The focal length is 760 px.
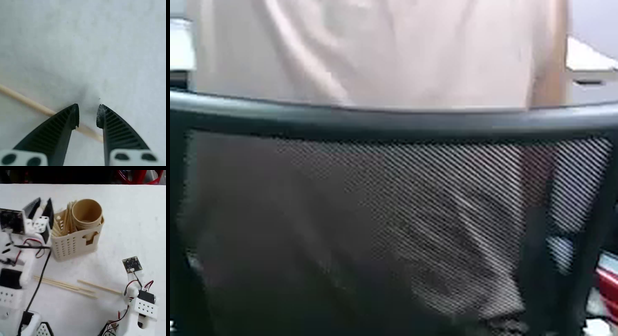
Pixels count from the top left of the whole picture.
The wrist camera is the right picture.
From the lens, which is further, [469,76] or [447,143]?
[469,76]

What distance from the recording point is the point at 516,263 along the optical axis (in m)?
0.77

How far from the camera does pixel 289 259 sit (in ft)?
2.49

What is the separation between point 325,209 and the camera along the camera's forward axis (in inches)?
28.81

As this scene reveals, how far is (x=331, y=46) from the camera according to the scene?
2.634 feet

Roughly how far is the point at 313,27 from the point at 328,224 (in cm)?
20.7

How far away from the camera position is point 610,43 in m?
2.31

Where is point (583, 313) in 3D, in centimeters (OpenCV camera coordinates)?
(20.0, 15.3, 78.6)

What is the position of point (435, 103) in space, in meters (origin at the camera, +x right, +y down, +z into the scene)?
(0.045, -0.069, 0.820)

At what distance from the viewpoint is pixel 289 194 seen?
28.49 inches

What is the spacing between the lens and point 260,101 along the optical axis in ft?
2.12

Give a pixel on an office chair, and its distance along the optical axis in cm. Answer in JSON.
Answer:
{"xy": [350, 252], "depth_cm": 75.5}

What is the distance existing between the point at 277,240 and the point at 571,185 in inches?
11.40

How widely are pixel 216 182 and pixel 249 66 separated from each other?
14.7 cm

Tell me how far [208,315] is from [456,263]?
0.875 feet

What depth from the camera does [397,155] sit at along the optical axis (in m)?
0.70

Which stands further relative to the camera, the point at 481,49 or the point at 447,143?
the point at 481,49
